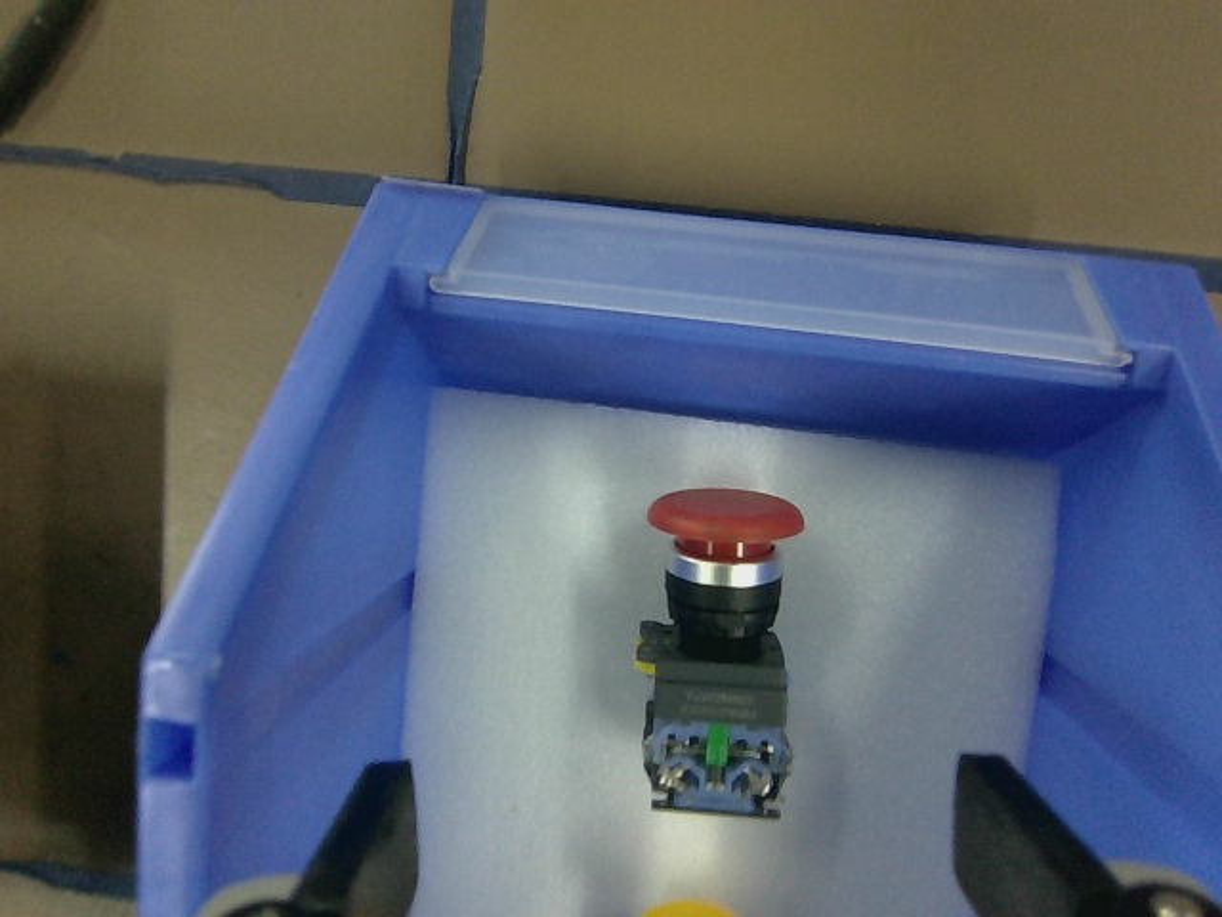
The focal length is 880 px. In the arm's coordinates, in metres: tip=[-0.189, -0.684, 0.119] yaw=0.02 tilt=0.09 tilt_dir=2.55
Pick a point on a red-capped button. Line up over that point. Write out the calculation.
Red-capped button: at (722, 524)
Going straight down, the gripper lands at: (683, 687)
Error right in the image: about 0.010 m
Error up in the image: about 0.042 m
Image right, in the arm's axes = (cos(yaw), sin(yaw)) = (cos(0.02), sin(0.02)) = (1.000, 0.020)
Image up, in the arm's axes = (-sin(yaw), cos(yaw)) = (-0.020, 1.000)
Move = error right * image right + error up * image up = 0.010 * (1.000, 0.020) + 0.042 * (-0.020, 1.000) = (0.009, 0.042) m
Goal = tip + move = (-0.189, -0.684) + (0.009, 0.042) = (-0.180, -0.642) m
Length of the move = sqrt(0.009^2 + 0.042^2) = 0.043 m
Lined up already (within 0.02 m)? 0.043 >= 0.02, so no
